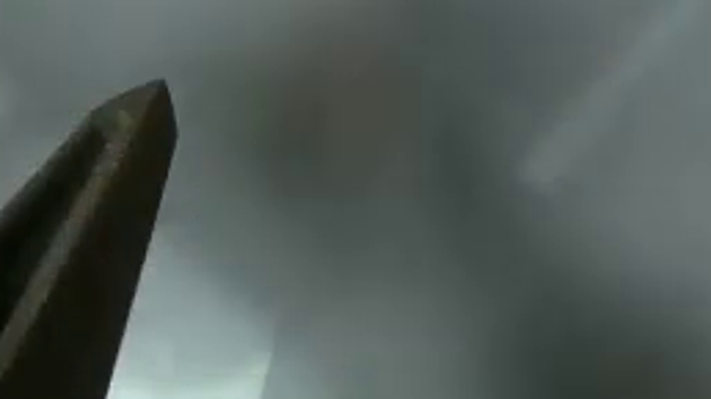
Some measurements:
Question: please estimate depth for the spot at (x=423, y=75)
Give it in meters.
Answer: 0.251

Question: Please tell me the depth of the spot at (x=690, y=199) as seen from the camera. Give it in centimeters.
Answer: 24.4

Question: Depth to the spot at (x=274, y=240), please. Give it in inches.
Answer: 9.2

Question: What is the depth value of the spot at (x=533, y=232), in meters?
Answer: 0.238

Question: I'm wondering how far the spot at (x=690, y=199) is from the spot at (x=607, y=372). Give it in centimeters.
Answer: 5.5

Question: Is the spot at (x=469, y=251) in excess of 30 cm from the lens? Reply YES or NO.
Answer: NO

